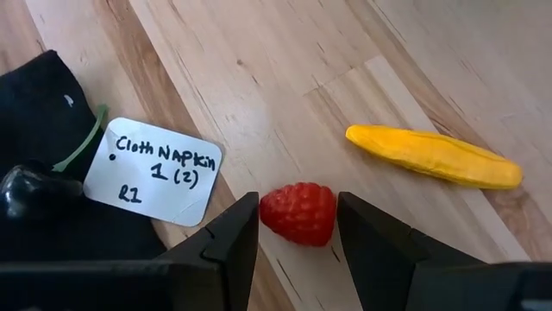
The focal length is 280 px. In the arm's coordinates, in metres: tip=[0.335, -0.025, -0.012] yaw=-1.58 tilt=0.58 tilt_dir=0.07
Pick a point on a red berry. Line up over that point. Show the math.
Red berry: at (297, 214)
Where the gripper would land: (303, 206)
Error right in the image ≈ -0.002 m
Error up in the image ≈ -0.004 m
Image right, in the arm's axes = (cos(yaw), sin(yaw)) = (cos(-1.58), sin(-1.58)) = (-0.009, -1.000)
Image up, in the arm's axes = (-sin(yaw), cos(yaw)) = (1.000, -0.009)
Move = error right × image right + error up × image up = -0.002 × (-0.009, -1.000) + (-0.004) × (1.000, -0.009) = (-0.004, 0.002) m
Goal = tip + move = (0.335, -0.025) + (-0.004, 0.002) = (0.331, -0.023) m
Length of the move = √((-0.004)² + 0.002²) = 0.004 m
Lined up to begin with (within 0.02 m)? 0.004 < 0.02, so yes
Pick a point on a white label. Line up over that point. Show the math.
White label: at (155, 173)
Where the gripper would land: (303, 206)
Error right in the image ≈ -0.059 m
Error up in the image ≈ 0.013 m
Image right, in the arm's axes = (cos(yaw), sin(yaw)) = (cos(-1.58), sin(-1.58)) = (-0.009, -1.000)
Image up, in the arm's axes = (-sin(yaw), cos(yaw)) = (1.000, -0.009)
Move = error right × image right + error up × image up = -0.059 × (-0.009, -1.000) + 0.013 × (1.000, -0.009) = (0.014, 0.059) m
Goal = tip + move = (0.335, -0.025) + (0.014, 0.059) = (0.349, 0.034) m
Length of the move = √(0.014² + 0.059²) = 0.061 m
Lined up to begin with (within 0.02 m)? 0.061 ≥ 0.02, so no
